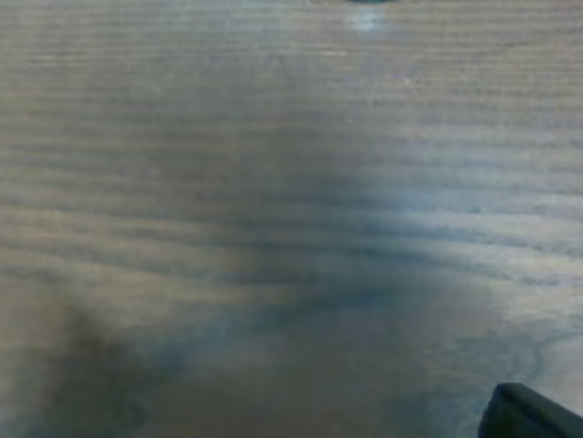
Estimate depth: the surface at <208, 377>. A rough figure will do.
17 centimeters
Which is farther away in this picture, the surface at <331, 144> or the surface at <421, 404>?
the surface at <331, 144>
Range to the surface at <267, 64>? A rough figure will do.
22 centimeters
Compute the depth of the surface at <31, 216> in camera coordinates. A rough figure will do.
19 centimeters
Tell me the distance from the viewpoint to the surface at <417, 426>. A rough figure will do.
17 centimeters
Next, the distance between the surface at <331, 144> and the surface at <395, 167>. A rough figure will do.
2 centimeters
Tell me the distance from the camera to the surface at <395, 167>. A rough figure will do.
20 centimeters
